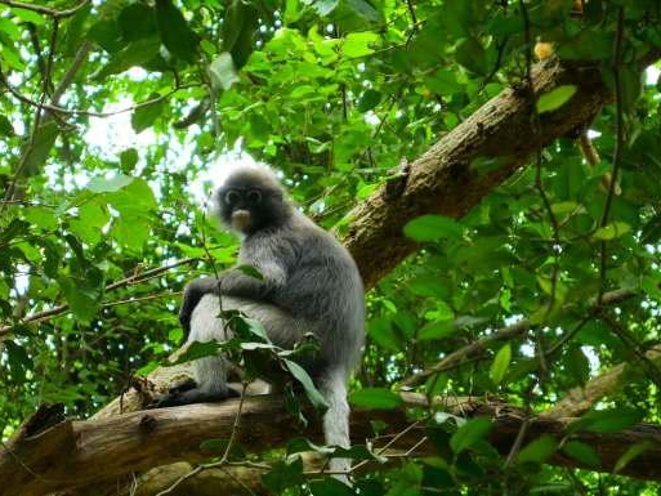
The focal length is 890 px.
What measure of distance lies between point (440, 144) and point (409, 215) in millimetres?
460

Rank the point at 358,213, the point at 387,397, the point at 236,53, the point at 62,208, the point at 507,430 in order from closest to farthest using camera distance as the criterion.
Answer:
the point at 236,53
the point at 387,397
the point at 62,208
the point at 507,430
the point at 358,213

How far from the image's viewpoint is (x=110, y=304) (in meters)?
5.06

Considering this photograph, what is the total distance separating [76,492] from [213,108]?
3.49 metres

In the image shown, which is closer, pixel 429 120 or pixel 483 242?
pixel 483 242

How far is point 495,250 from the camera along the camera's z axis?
2.13 metres

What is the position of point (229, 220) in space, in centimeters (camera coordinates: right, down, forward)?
(-75, -20, 658)

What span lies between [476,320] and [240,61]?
2.70ft

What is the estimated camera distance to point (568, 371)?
2842mm

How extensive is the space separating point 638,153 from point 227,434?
287 centimetres

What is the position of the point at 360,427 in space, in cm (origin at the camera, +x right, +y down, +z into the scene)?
(16, 98, 486)

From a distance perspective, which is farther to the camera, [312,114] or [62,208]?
[312,114]

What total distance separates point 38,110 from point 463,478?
168 centimetres

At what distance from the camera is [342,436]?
14.7 ft

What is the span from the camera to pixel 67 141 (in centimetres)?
284

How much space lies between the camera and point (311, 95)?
5.66m

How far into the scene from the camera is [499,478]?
204cm

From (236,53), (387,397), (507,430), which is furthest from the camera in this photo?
(507,430)

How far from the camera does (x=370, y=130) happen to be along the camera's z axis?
6.01 metres

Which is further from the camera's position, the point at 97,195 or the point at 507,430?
the point at 507,430

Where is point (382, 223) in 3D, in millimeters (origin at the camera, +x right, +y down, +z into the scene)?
(318, -151, 5483)

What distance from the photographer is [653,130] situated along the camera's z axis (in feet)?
9.43

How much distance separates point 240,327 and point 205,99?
3.04 ft
